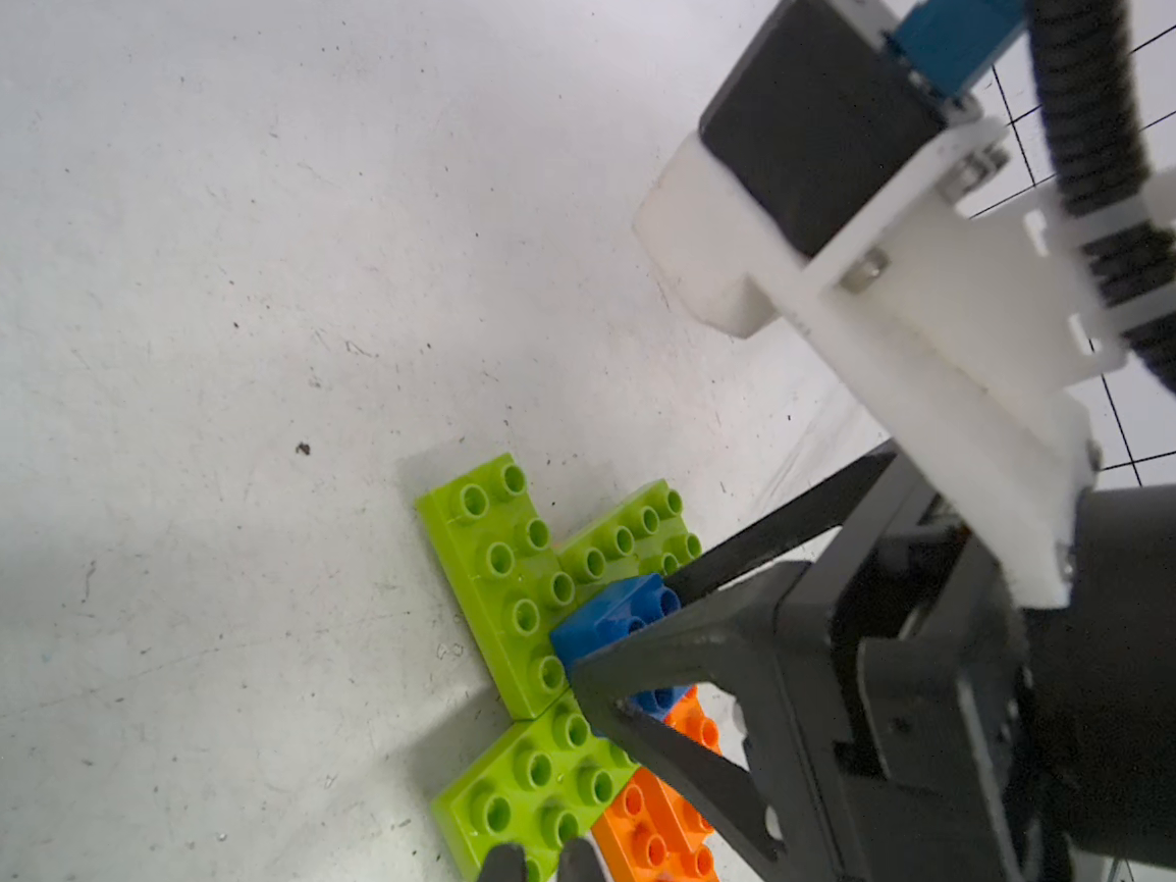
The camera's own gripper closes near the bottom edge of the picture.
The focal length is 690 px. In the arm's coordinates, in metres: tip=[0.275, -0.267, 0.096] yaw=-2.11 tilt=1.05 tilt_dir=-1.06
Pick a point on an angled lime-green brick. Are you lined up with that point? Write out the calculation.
Angled lime-green brick: at (483, 525)
Where the gripper would land if it went straight down: (274, 834)
Error right in the image ~ 0.041 m
Error up in the image ~ 0.070 m
Image right, in the arm's axes = (cos(yaw), sin(yaw)) = (cos(-2.11), sin(-2.11)) = (-0.513, -0.858)
Image up, in the arm's axes = (-sin(yaw), cos(yaw)) = (0.858, -0.513)
Move = error right * image right + error up * image up = 0.041 * (-0.513, -0.858) + 0.070 * (0.858, -0.513) = (0.039, -0.071) m
Goal = tip + move = (0.275, -0.267) + (0.039, -0.071) = (0.314, -0.338) m
Length of the move = sqrt(0.039**2 + (-0.071)**2) = 0.081 m
Lined up (within 0.02 m)? 0.081 >= 0.02, so no
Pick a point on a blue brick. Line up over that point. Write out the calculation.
Blue brick: at (633, 602)
Where the gripper would land if it went straight down: (274, 834)
Error right in the image ~ 0.076 m
Error up in the image ~ 0.052 m
Image right, in the arm's axes = (cos(yaw), sin(yaw)) = (cos(-2.11), sin(-2.11)) = (-0.513, -0.858)
Image up, in the arm's axes = (-sin(yaw), cos(yaw)) = (0.858, -0.513)
Move = error right * image right + error up * image up = 0.076 * (-0.513, -0.858) + 0.052 * (0.858, -0.513) = (0.006, -0.092) m
Goal = tip + move = (0.275, -0.267) + (0.006, -0.092) = (0.281, -0.359) m
Length of the move = sqrt(0.006**2 + (-0.092)**2) = 0.092 m
Lined up to begin with (within 0.02 m)? 0.092 >= 0.02, so no
